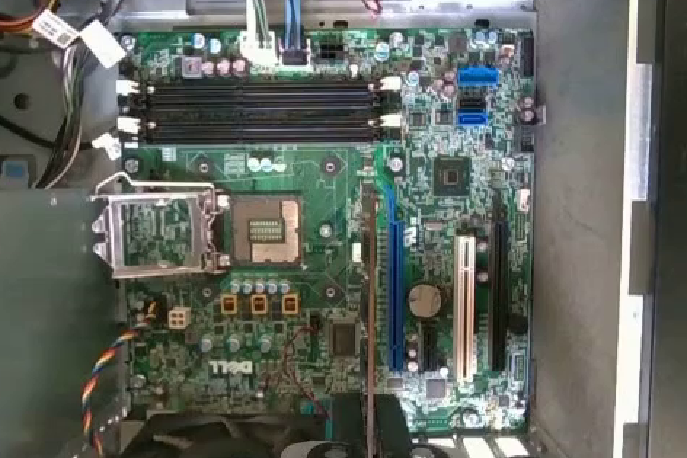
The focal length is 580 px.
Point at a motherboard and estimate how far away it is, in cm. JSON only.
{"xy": [332, 236], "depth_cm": 34.4}
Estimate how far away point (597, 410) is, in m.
0.262
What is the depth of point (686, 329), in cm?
18.9
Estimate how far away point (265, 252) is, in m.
0.345
